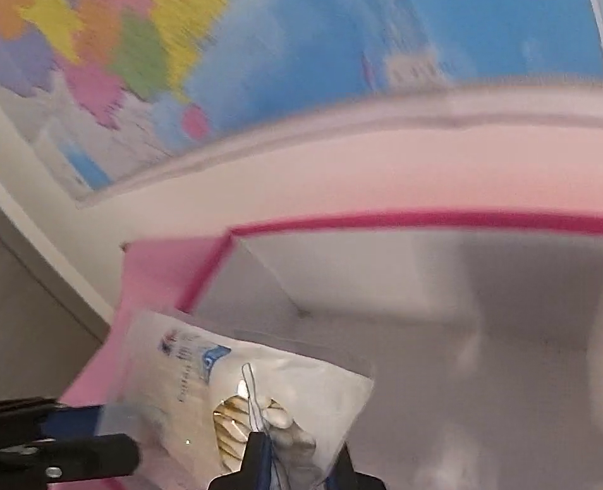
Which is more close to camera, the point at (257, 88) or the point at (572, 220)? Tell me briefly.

The point at (572, 220) is closer to the camera.

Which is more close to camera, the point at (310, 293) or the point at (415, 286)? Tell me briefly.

The point at (415, 286) is closer to the camera.

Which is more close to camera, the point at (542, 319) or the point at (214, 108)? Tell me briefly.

The point at (542, 319) is closer to the camera.

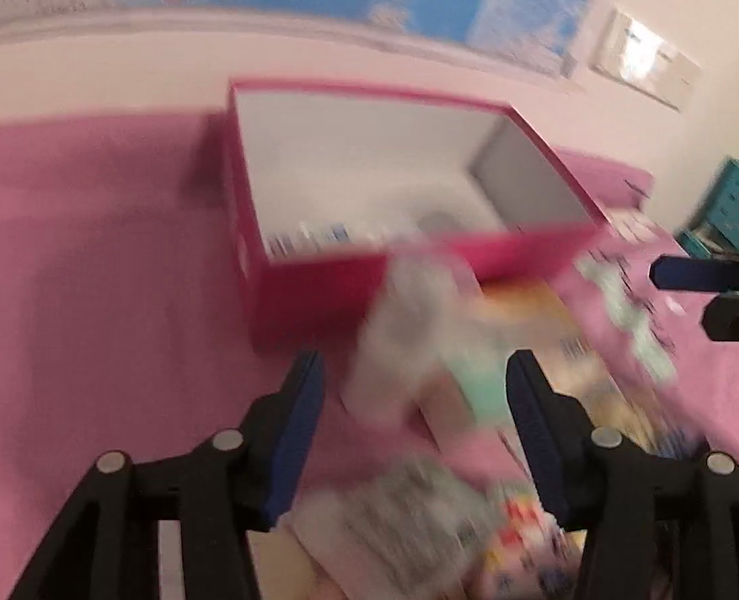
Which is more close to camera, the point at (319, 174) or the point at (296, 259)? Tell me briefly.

The point at (296, 259) is closer to the camera.

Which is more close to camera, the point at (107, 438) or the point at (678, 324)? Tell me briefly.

The point at (107, 438) is closer to the camera.

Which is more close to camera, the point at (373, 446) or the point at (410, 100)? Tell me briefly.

The point at (373, 446) is closer to the camera.

